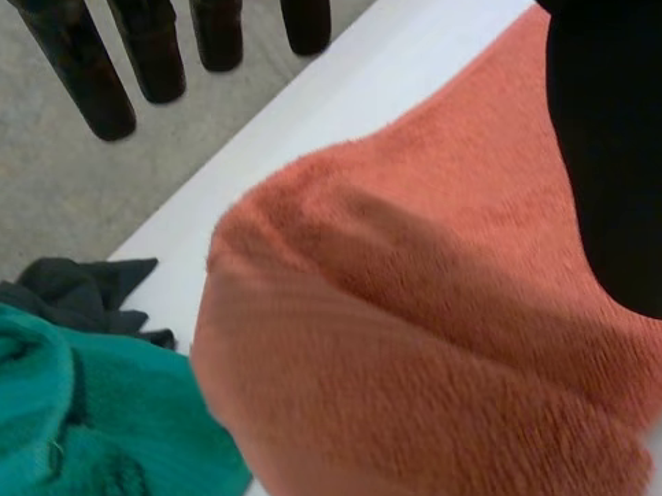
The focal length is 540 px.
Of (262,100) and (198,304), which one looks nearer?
(198,304)

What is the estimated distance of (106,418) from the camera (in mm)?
232

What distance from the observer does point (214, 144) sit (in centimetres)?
63.9

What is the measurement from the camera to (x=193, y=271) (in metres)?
0.403

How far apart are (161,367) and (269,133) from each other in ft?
1.112

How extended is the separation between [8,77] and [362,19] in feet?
1.324

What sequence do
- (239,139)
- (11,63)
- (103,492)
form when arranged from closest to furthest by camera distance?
(103,492) < (11,63) < (239,139)

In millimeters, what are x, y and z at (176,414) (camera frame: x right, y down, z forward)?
(-68, 74, 235)

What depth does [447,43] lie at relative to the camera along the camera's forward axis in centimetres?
42.2

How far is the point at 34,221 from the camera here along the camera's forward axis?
565mm

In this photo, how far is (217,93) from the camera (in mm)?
628

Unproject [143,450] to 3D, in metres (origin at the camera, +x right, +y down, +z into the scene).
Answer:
(-0.075, 0.081, 0.212)

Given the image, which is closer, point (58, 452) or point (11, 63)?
point (58, 452)

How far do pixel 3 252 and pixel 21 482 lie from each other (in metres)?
0.459

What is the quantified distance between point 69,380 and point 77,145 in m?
0.400

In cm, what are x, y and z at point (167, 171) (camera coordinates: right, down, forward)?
(-18.9, -8.8, 62.0)

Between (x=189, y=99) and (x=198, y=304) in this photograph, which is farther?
(x=189, y=99)

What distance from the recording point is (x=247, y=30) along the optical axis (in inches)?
24.77

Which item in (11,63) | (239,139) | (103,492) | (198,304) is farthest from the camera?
(239,139)

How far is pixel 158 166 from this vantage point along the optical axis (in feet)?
2.013

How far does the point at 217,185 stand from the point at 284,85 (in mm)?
194

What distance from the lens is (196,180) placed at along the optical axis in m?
0.609

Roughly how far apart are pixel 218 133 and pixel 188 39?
108 millimetres
